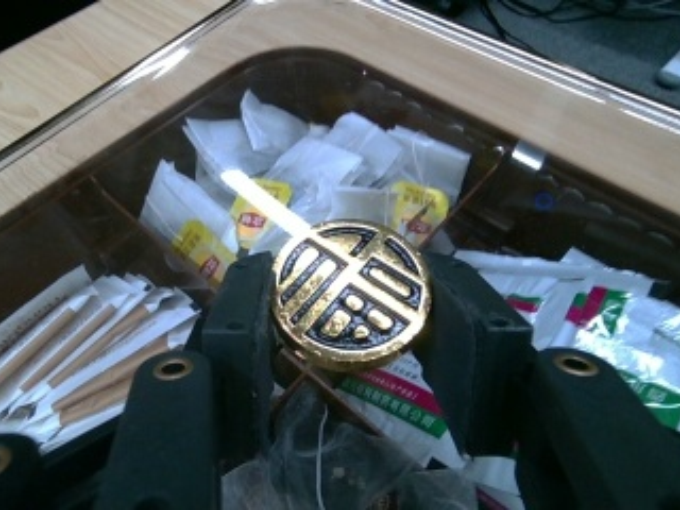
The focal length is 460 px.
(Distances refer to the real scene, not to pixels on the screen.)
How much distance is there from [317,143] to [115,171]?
0.294ft

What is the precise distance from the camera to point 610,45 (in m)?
1.423

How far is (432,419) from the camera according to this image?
0.147 metres

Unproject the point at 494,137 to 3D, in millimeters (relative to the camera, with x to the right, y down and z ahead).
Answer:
(65, -50, 200)

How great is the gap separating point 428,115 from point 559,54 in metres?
1.431

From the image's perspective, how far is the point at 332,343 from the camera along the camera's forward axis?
87 millimetres

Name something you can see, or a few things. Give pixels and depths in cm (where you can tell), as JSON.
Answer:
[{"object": "round gold knob", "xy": [351, 294], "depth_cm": 9.2}, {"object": "clear lid", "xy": [69, 137]}]

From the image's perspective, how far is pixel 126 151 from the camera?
194 mm

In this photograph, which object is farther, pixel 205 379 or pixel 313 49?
pixel 313 49

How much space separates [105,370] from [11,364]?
0.123 ft

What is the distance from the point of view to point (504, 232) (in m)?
0.221

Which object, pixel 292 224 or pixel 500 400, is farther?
pixel 292 224

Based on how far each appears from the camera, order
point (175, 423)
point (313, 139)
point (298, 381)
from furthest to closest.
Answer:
1. point (313, 139)
2. point (298, 381)
3. point (175, 423)

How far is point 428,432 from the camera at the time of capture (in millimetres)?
143

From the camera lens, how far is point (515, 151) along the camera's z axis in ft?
0.643

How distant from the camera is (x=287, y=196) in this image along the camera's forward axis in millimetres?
189

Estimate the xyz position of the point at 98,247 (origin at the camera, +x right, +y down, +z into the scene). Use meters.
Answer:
(-0.109, -0.003, 0.201)
